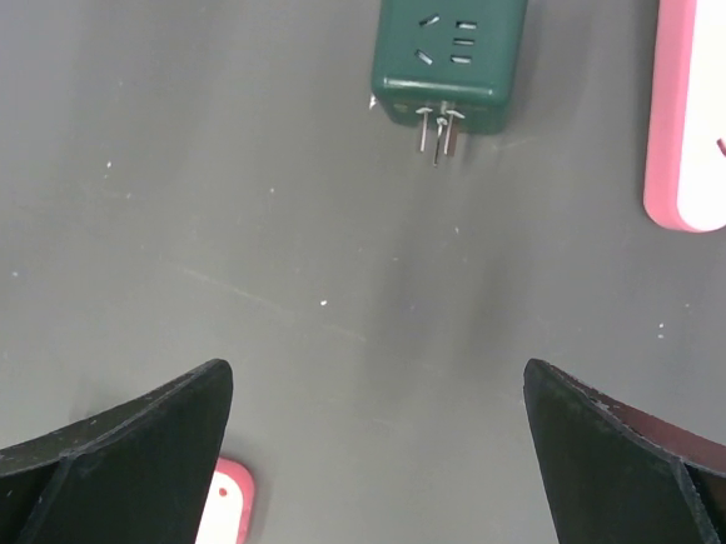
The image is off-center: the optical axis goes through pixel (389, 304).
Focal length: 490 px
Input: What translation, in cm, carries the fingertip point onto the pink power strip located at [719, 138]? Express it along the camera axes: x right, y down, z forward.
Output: (13.6, -8.7, 4.5)
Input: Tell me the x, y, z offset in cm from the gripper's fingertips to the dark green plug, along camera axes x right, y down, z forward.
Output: (2.6, -11.7, 3.8)
